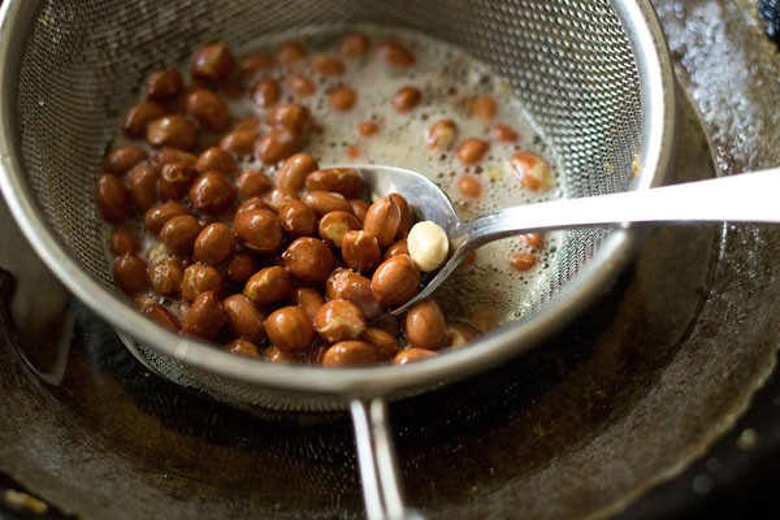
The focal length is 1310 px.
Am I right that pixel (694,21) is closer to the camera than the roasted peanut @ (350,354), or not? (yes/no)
no
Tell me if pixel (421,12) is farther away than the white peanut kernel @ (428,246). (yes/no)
yes
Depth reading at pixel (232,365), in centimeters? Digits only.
28.8
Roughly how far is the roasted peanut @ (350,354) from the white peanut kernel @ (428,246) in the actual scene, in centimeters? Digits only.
3.6
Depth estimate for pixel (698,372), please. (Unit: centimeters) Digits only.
31.3
